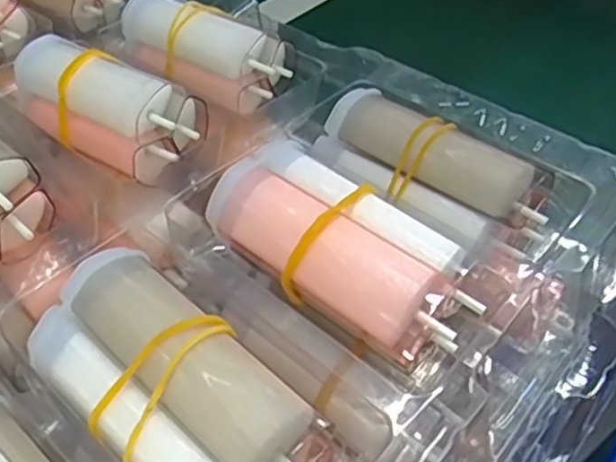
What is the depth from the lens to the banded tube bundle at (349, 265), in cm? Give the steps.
Opposite edges: (212, 194), (445, 331)
True size across the line of sight ≈ 7.0 cm
Size in pixels = sqrt((445 - 212)^2 + (331 - 194)^2) = 270 px
Focal length ≈ 660 px
Depth = focal length * true size / size in pixels = 660 * 7.0 / 270 = 17.1 cm
